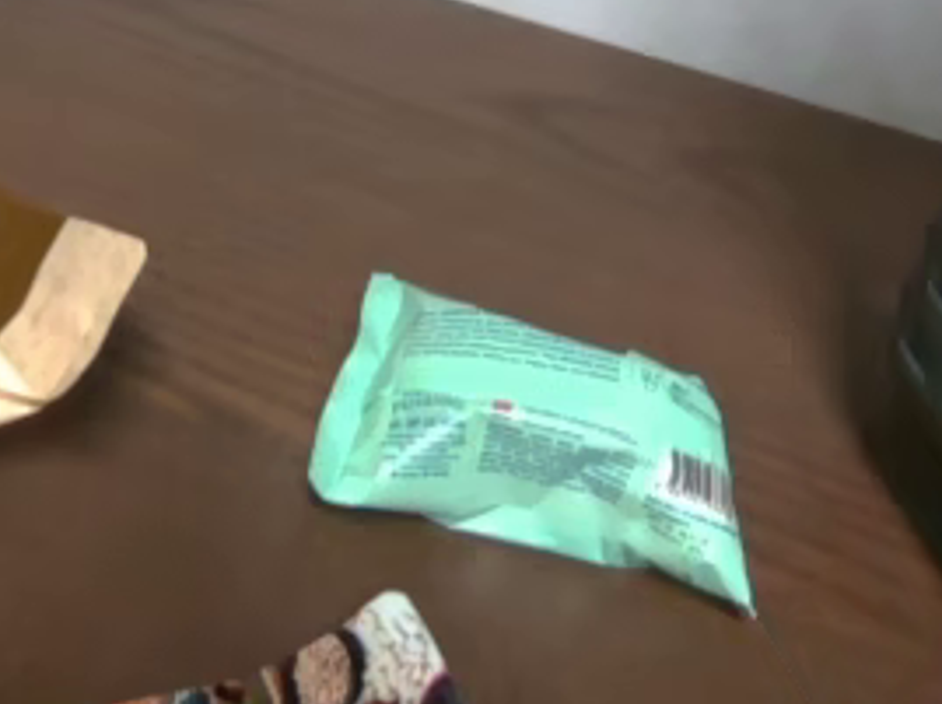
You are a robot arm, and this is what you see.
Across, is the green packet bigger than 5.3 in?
No.

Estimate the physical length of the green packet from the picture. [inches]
About 4.3 in.

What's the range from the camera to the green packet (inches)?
About 12.0 in.

